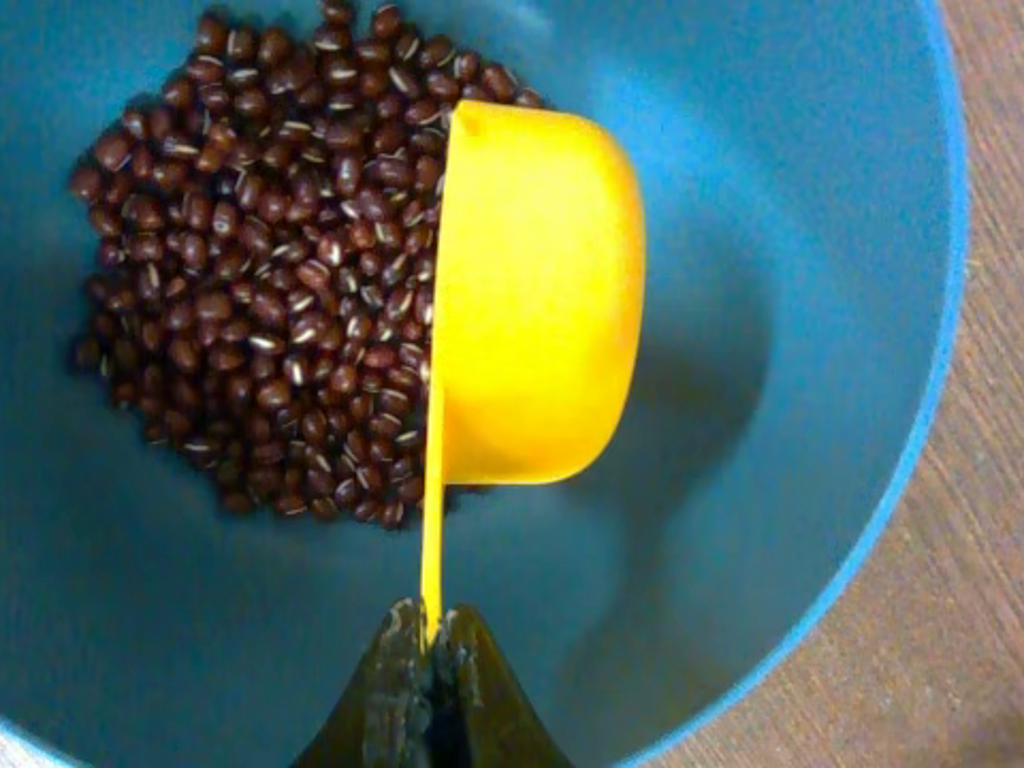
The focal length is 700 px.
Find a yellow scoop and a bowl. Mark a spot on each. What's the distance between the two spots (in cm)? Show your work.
Yellow scoop: pixel (542, 214), depth ~ 10.3 cm
Bowl: pixel (139, 626), depth ~ 12.2 cm
Gap across the image ~ 9.7 cm
Depth gap = 12.2 - 10.3 = 1.9 cm
Straight-line distance = sqrt(gap across the image**2 + depth gap**2) = sqrt(9.7**2 + 1.9**2) = 9.9 cm
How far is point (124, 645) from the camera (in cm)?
11.8
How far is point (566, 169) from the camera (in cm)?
10.4
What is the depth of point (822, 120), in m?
0.112
